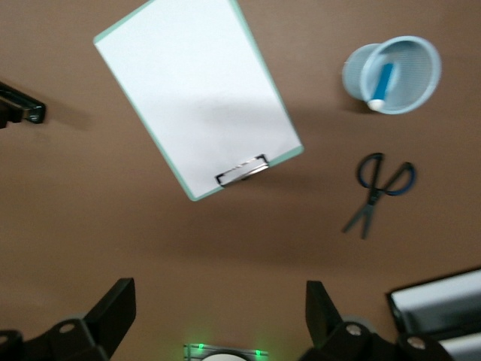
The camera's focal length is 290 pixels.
The remaining forward travel before the fingers are even with the blue marker located at (376, 103) is 8 in.
In the camera picture, the jaws need to travel toward the blue marker located at (376, 103) by going up.
The off-center distance of the blue marker located at (376, 103) from the gripper centerline is 7 in right.
